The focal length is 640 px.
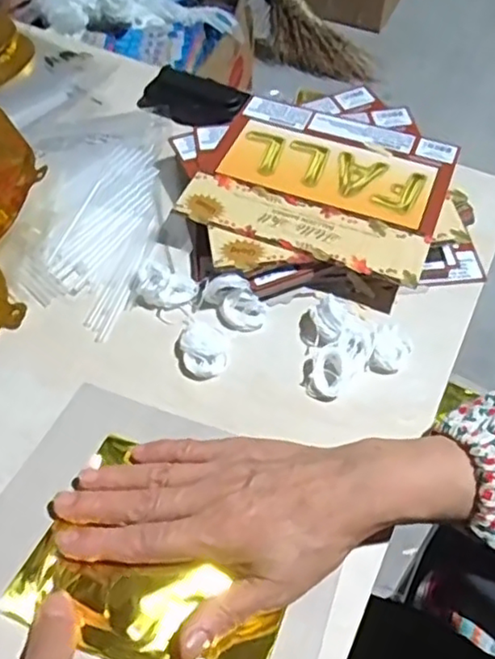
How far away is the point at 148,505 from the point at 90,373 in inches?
4.53

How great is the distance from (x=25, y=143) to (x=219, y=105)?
0.17m

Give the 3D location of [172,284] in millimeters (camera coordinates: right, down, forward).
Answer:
(-54, -34, 471)

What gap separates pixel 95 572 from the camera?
34.6cm

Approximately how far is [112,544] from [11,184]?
0.996 ft

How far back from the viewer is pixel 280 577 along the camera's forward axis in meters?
0.33

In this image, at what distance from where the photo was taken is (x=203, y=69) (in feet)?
4.05

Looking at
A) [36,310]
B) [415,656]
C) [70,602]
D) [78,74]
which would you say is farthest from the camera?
[78,74]

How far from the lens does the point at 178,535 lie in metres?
0.34

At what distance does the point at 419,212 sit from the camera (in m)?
0.47

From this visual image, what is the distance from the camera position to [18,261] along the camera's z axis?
48.1 centimetres

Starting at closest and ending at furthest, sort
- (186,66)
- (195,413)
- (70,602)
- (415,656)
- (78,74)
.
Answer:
(70,602) → (195,413) → (415,656) → (78,74) → (186,66)

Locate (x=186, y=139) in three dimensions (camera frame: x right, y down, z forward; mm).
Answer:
(-51, -159, 527)

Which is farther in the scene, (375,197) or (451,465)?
(375,197)

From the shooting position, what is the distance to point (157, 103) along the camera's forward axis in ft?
1.91

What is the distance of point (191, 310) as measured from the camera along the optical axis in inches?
18.40

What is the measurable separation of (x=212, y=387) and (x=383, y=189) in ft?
0.68

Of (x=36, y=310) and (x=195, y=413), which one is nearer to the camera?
(x=195, y=413)

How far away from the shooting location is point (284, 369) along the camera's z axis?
44.2 centimetres

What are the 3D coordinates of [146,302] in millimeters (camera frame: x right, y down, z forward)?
(-72, -20, 465)

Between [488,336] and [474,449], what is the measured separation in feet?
3.82

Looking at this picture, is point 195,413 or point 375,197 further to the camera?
point 375,197

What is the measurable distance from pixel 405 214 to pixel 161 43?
2.797ft
